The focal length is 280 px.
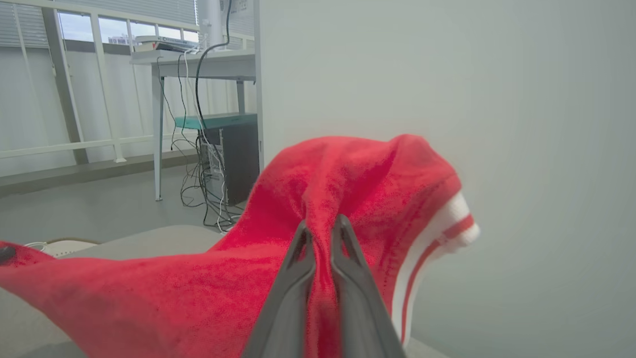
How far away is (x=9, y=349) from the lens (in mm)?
274

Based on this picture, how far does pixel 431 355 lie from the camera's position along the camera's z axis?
1.018 feet

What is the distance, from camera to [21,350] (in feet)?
0.90

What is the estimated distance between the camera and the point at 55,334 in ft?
0.97

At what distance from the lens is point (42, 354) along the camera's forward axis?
0.895 ft
